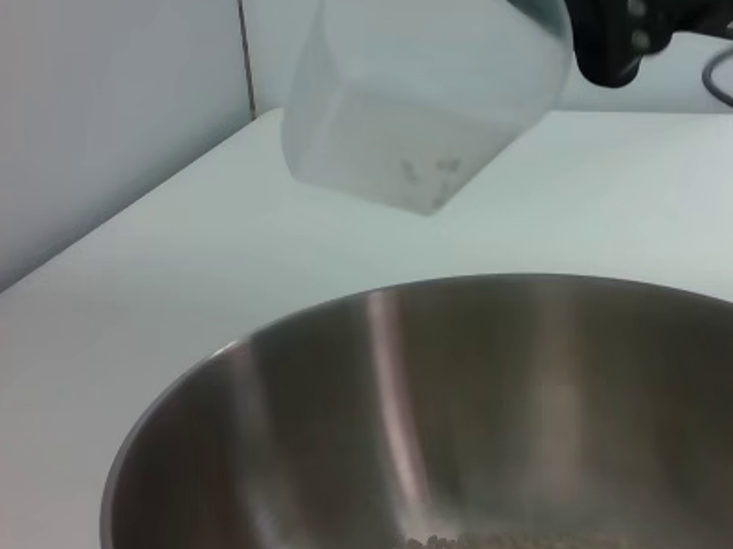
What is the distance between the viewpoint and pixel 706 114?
2.727 feet

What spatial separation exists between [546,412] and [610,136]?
0.439 metres

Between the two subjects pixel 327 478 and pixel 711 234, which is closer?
pixel 327 478

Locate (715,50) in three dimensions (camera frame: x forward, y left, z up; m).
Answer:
(0.822, -0.255, 0.164)

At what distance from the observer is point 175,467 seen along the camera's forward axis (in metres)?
0.339

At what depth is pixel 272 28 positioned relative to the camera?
91.8 centimetres

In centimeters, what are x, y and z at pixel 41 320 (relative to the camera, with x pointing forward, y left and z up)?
(60.1, 17.4, -2.5)

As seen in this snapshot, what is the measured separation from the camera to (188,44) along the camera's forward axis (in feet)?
2.762

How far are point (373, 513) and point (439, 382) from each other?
5.2 centimetres

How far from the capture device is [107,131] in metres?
0.752

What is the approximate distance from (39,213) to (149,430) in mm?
395

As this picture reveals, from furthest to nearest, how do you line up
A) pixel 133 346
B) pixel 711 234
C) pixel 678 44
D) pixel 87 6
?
1. pixel 678 44
2. pixel 87 6
3. pixel 711 234
4. pixel 133 346

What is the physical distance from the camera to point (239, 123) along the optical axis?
3.059ft

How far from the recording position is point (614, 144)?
78.6 cm

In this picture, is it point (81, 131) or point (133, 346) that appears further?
point (81, 131)

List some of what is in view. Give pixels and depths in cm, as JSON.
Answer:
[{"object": "bowl", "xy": [237, 425], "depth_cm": 36.7}, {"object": "pale tiled wall", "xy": [17, 56], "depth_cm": 65.9}]

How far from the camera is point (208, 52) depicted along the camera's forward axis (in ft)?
2.855

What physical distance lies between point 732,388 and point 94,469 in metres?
0.256
